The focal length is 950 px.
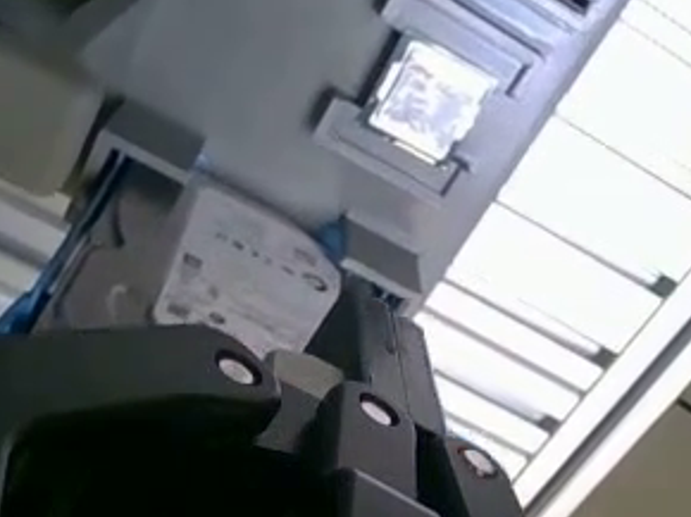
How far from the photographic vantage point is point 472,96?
33.8 centimetres

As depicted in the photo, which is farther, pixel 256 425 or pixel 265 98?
pixel 265 98

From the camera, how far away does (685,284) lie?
15.36 inches

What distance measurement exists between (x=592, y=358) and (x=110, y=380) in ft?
1.108

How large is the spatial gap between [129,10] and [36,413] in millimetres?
223

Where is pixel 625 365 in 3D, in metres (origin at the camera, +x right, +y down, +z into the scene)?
(0.121, 0.047, 0.407)

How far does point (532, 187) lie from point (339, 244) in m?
0.079

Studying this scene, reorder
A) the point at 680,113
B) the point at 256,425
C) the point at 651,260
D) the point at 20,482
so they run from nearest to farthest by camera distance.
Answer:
the point at 20,482, the point at 256,425, the point at 680,113, the point at 651,260

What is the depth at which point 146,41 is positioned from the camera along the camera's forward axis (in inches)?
13.49

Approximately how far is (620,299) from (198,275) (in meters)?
0.188

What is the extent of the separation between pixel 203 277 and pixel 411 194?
4.02 inches

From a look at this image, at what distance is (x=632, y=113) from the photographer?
361 mm

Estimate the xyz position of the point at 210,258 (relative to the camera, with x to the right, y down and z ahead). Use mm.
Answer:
(-44, 0, 308)

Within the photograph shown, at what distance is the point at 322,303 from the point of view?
322 millimetres

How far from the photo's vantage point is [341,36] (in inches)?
13.44

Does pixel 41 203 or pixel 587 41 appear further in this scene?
pixel 41 203

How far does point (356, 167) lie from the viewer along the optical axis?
0.360 meters

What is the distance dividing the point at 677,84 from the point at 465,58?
0.084 m

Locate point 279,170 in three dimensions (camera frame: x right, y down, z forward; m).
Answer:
(-0.025, -0.032, 0.361)

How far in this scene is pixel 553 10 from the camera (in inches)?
12.48

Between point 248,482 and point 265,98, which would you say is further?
point 265,98

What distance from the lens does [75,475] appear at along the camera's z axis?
0.093 meters

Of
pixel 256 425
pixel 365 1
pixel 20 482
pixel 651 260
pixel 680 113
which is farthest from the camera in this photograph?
pixel 651 260
